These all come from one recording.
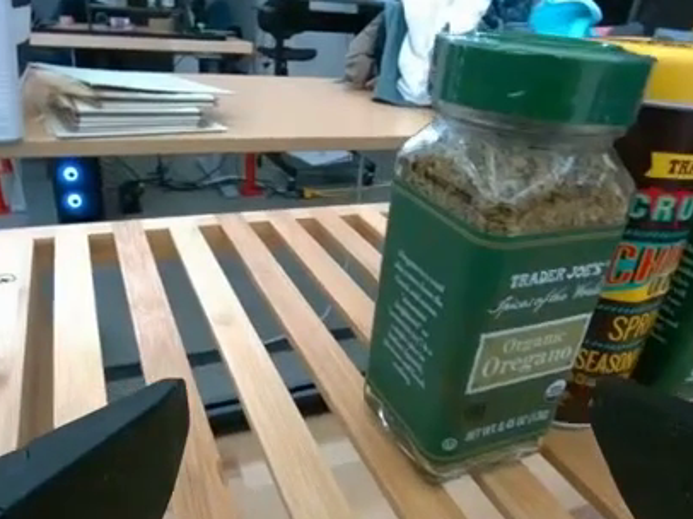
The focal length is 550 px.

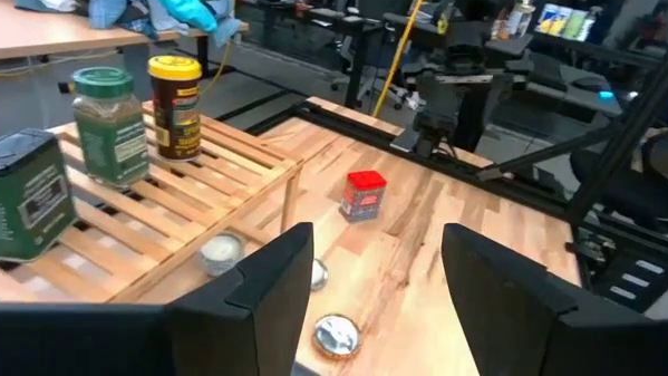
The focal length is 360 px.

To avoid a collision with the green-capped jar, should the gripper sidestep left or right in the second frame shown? right
